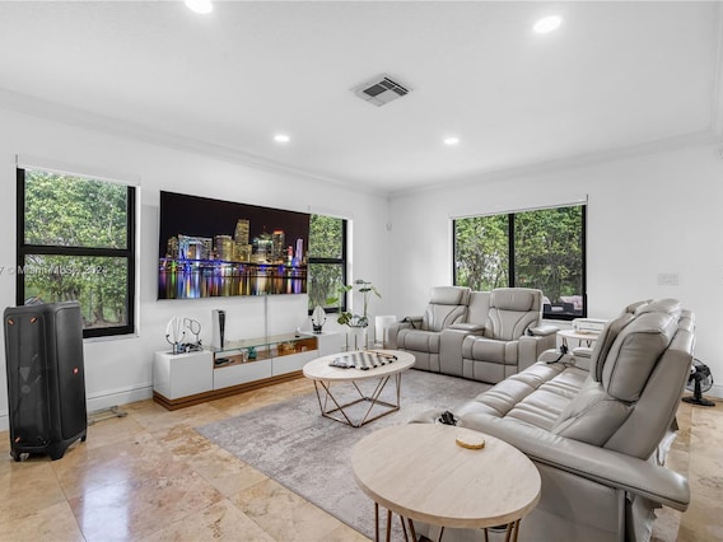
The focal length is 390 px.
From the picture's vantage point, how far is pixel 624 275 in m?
4.39

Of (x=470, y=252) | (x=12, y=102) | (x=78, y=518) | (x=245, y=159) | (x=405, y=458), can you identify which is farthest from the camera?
(x=470, y=252)

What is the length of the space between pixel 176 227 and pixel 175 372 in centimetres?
140

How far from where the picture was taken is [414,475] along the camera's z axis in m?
1.30

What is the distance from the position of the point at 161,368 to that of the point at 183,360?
0.26 m

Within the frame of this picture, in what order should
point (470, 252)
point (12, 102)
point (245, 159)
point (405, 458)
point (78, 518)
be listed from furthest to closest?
1. point (470, 252)
2. point (245, 159)
3. point (12, 102)
4. point (78, 518)
5. point (405, 458)

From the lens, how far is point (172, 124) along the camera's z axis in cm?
352

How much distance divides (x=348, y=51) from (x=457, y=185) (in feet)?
12.1

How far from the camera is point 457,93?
9.67ft

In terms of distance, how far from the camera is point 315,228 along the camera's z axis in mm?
5467

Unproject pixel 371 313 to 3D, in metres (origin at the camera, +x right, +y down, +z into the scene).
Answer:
(0.15, 0.69, 6.25)

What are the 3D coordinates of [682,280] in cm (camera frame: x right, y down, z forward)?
(328, 10, 405)

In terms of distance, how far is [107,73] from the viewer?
2.62 meters

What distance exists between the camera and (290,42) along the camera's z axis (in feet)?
7.55

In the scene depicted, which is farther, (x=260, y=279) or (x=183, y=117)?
(x=260, y=279)

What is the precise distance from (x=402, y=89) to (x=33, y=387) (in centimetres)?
323

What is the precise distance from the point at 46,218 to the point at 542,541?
159 inches

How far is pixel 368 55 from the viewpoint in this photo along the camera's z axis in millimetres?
2426

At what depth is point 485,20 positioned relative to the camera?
6.92ft

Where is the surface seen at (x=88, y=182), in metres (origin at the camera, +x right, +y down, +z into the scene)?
(-2.47, -0.80, 3.45)

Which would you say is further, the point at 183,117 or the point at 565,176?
the point at 565,176

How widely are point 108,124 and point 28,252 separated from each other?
1279mm

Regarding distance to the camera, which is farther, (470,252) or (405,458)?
(470,252)
